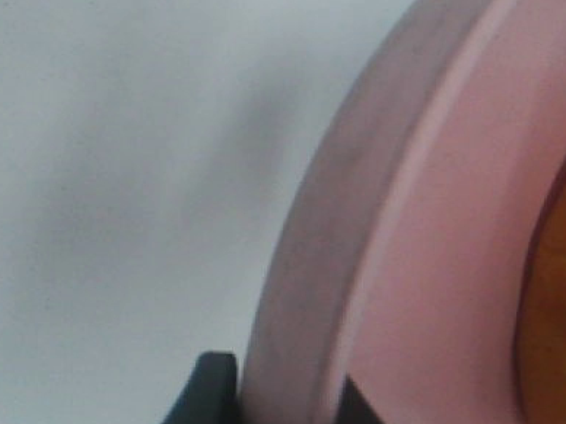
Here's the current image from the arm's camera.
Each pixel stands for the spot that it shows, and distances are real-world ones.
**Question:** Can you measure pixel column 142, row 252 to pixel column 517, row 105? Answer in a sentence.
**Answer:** The distance is about 0.135 m.

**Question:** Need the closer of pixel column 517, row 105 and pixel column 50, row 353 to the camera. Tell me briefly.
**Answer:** Pixel column 517, row 105, by the look of it.

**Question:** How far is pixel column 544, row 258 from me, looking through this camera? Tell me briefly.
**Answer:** 0.163 m, roughly.

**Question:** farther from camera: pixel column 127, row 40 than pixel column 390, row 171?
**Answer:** yes

